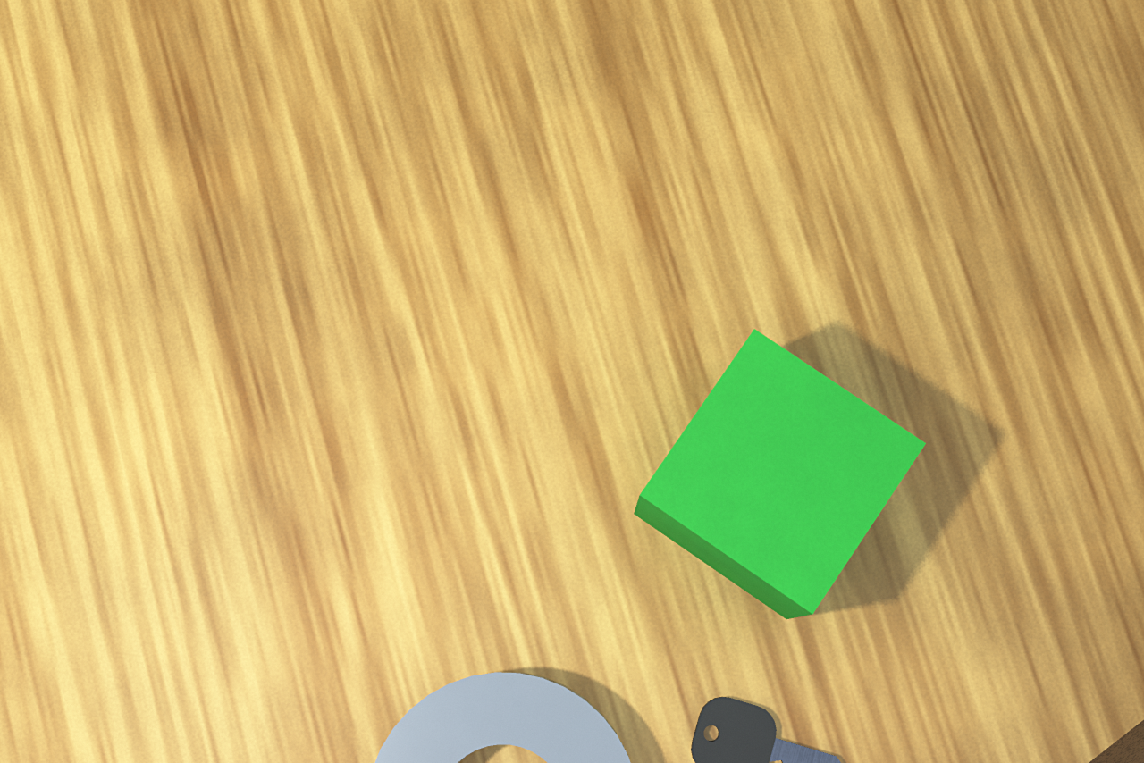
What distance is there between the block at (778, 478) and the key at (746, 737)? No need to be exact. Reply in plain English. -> 0.08 meters
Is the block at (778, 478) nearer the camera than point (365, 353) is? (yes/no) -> Yes
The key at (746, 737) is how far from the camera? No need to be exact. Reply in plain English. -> That's 0.39 meters.
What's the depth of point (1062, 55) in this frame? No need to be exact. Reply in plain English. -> That's 0.43 meters.
